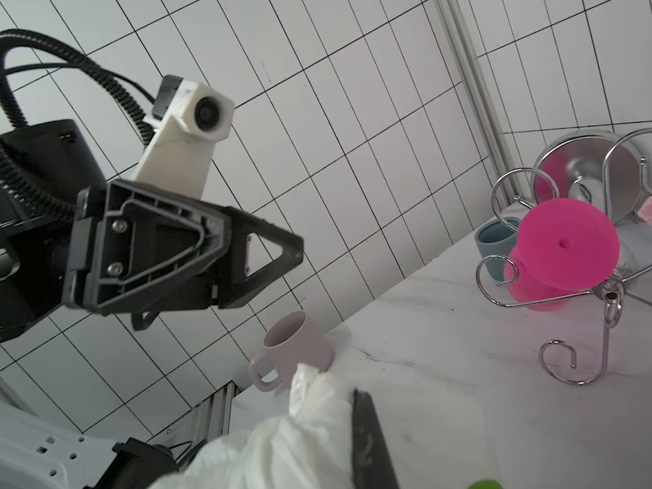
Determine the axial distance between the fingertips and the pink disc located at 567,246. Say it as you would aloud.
Eight inches
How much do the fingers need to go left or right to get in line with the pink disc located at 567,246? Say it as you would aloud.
Right: seven inches
